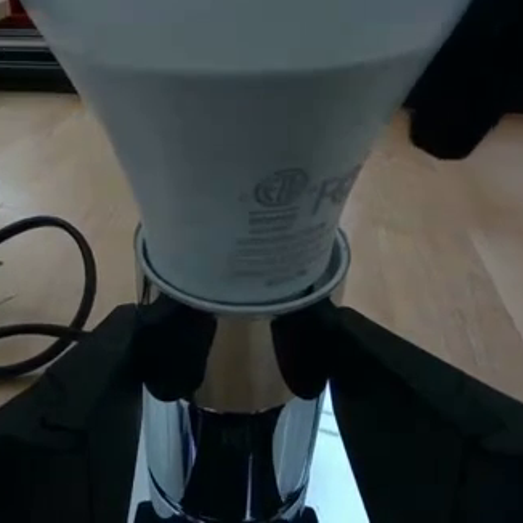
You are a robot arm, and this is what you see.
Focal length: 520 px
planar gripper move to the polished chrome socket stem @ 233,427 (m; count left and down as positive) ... [0.002, 0.011]
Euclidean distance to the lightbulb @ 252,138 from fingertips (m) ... 0.059
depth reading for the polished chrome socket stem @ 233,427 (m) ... 0.097
